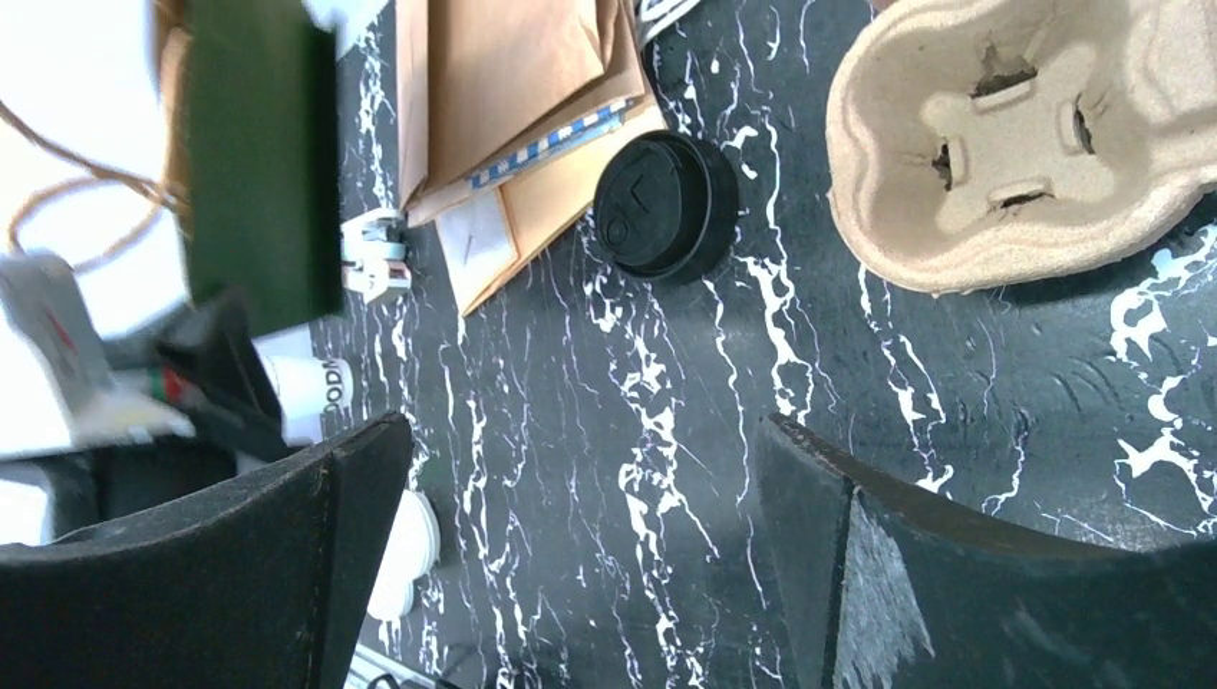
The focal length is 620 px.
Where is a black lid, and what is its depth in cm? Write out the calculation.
Pixel: (665, 190)
Endpoints: (659, 279), (673, 133)
Apparent span = sqrt((673 - 659)**2 + (279 - 133)**2) = 147 px
Real span ~ 8.3 cm
Distance = focal length * real span / apparent span = 620 * 8.3 / 147 = 35.0 cm
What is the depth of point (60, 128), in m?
0.721
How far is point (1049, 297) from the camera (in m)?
0.252
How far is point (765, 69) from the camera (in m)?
0.337
